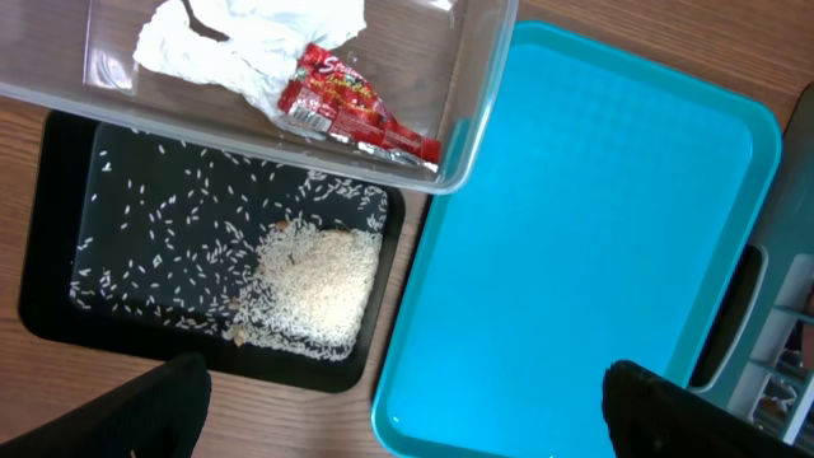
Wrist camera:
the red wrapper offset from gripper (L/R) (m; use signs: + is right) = -0.062
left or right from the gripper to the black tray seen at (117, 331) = left
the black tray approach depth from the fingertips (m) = 0.208
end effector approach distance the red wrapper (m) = 0.264
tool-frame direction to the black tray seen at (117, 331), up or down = down
